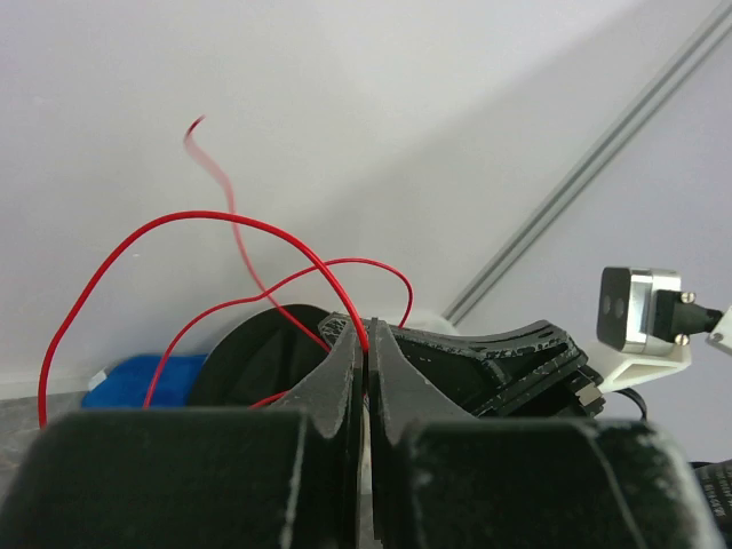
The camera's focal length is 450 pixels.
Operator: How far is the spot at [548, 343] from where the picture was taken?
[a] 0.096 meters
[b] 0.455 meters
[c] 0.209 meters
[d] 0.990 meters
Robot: c
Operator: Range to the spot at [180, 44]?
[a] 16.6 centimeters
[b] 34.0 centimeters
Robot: b
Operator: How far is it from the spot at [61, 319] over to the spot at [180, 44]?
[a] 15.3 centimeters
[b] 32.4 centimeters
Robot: b
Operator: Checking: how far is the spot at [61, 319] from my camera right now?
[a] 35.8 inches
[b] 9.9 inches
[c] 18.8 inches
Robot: c
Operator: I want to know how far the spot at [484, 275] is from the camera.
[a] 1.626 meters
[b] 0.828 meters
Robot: b
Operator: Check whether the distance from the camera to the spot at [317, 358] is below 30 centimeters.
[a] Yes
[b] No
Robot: b
